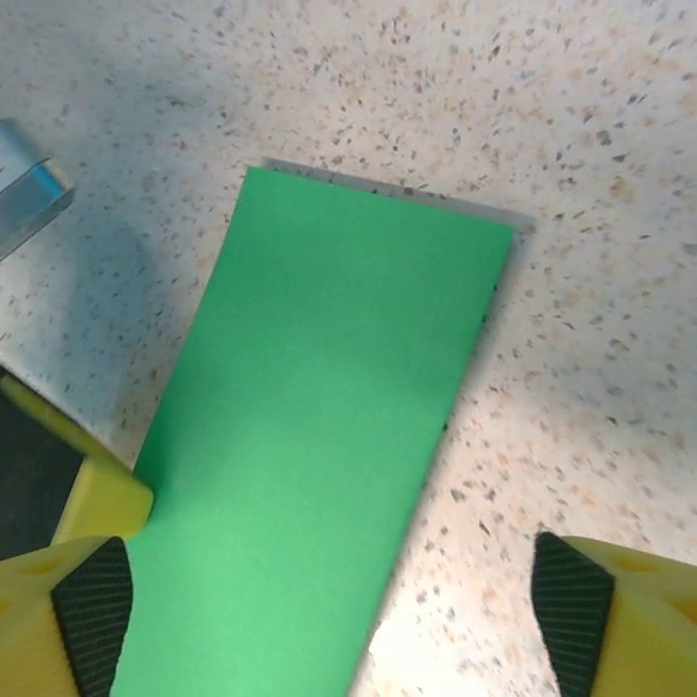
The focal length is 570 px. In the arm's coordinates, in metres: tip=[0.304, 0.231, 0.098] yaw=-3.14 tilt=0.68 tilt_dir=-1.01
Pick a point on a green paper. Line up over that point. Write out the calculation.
Green paper: pixel (295, 434)
Spot straight below the gripper: (446, 493)
Gap right in the picture ≈ -0.049 m
Gap up in the picture ≈ 0.018 m
Picture right, in the arm's axes = (cos(yaw), sin(yaw)) = (cos(-3.14), sin(-3.14)) = (-1.000, -0.002)
Picture up, in the arm's axes = (-sin(yaw), cos(yaw)) = (0.002, -1.000)
Move = gap right * picture right + gap up * picture up = -0.049 * (-1.000, -0.002) + 0.018 * (0.002, -1.000) = (0.049, -0.018) m
New position = tip + move = (0.304, 0.231) + (0.049, -0.018) = (0.353, 0.213) m
Distance to move = sqrt(0.049^2 + (-0.018)^2) = 0.052 m
Already lined up (within 0.02 m)? 0.052 >= 0.02, so no
